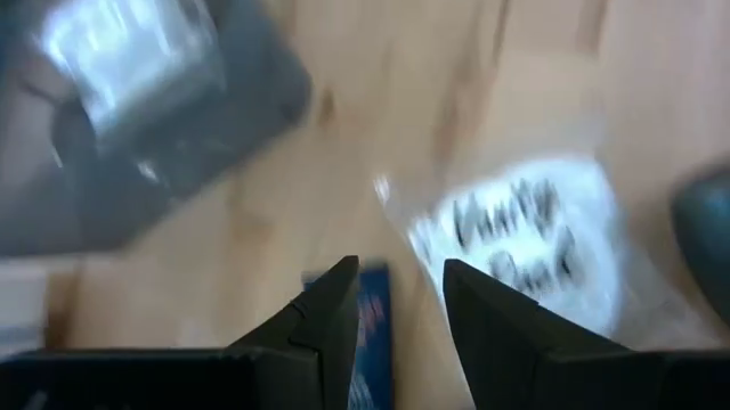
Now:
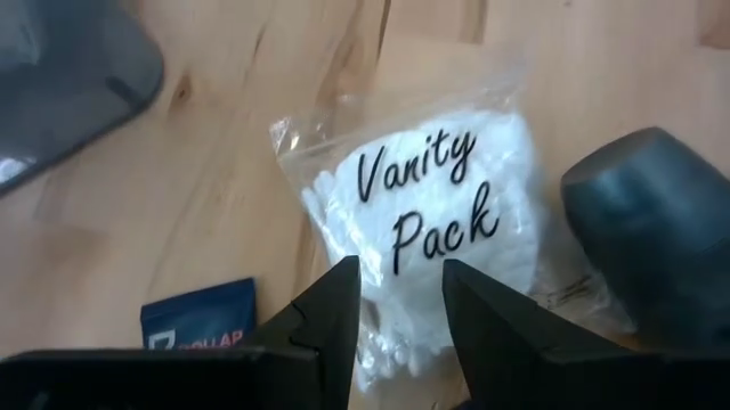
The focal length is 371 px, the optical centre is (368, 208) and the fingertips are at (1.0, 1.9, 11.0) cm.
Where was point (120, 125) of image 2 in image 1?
[280, 136]
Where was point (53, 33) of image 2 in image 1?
[232, 67]
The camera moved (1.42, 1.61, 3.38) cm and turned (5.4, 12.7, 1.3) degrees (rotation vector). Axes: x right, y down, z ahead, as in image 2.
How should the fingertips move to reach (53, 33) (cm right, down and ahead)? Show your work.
Match in image 1: (232, 67)
Lens distortion: small
With the camera's turn undone = (232, 67) rotated by (-5.4, -12.7, -1.3) degrees = (132, 96)
Shift in x = 132 - 53 = 79 px
Pixels from centre = 132 - 368 = -236 px
Depth = (focal length * move right - pixels from centre * move ahead) / shift = (371 * 1.42 - (-236) * 3.38) / 79 = (526.82 - (-797.68)) / 79 = 1324.5 / 79 = 16.8 cm
Right of the camera ~ -14.5 cm
Down from the camera ~ -8.0 cm
From the fingertips = (right, down, depth) - fingertips = (-14.5, -8.0, 16.8) - (1.0, 1.9, 11.0) = (-15.5, -9.9, 5.8) cm
If I closed now, would that point be between the fingertips? no
